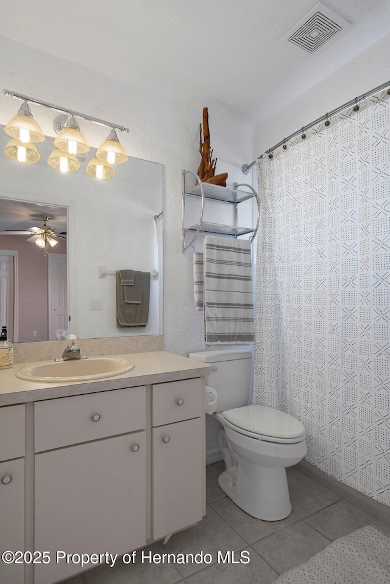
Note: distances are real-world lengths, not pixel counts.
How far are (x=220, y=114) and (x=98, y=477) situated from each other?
7.43 ft

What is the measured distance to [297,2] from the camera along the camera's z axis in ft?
4.74

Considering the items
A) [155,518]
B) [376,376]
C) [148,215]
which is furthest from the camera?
[148,215]

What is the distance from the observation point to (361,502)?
171 cm

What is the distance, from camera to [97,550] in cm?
125

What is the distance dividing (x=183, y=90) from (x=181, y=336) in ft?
5.02

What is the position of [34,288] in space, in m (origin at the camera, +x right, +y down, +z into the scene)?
(-0.79, -0.02, 1.62)

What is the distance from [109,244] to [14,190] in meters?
0.51

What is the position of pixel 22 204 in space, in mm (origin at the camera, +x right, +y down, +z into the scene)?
(-841, -427, 1614)

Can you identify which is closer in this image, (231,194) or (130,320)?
(130,320)

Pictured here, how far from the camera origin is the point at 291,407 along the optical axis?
81.8 inches

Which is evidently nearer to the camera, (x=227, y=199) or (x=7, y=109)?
(x=7, y=109)

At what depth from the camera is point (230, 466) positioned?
6.39 ft

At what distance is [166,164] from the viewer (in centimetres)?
207

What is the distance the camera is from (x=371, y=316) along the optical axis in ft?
5.41

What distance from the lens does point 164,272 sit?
205cm

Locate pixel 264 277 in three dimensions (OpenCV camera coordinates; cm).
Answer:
(47, -10, 225)

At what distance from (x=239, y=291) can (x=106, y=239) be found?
2.93 ft

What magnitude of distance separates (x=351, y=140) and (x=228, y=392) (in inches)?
63.2

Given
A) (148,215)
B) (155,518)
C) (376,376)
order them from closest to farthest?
(155,518)
(376,376)
(148,215)

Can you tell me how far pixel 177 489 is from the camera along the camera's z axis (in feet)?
4.72

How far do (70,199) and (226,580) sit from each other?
1852 millimetres
